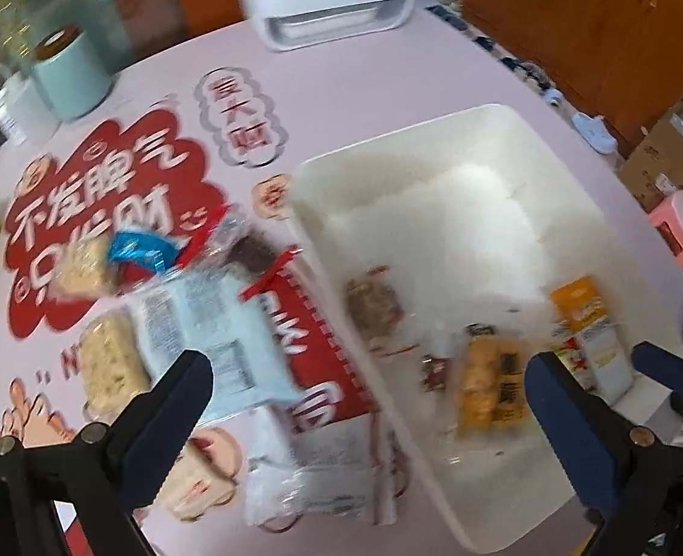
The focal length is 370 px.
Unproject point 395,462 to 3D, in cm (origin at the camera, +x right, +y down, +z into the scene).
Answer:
(4.2, 15.1, 27.5)

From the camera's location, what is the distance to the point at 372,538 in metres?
0.250

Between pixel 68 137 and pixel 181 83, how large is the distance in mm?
201

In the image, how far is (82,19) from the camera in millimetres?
403

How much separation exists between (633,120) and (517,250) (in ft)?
5.180

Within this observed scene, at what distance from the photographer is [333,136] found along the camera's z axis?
411 mm

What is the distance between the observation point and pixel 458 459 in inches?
10.73

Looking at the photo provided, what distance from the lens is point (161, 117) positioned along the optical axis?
0.432 meters

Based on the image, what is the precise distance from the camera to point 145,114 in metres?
0.436

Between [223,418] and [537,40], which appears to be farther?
[537,40]

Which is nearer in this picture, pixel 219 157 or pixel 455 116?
pixel 455 116

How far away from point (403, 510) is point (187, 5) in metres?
0.764

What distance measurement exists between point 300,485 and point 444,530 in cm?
13.3

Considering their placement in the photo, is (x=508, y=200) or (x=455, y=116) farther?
(x=508, y=200)

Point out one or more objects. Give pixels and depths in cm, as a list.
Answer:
- loose snacks (203, 316): 29.8 cm
- pink tabletop (367, 80): 45.5 cm

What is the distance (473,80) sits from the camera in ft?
1.505

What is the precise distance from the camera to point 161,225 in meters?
0.364

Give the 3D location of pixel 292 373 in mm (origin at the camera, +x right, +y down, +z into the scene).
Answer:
(-42, 80, 306)
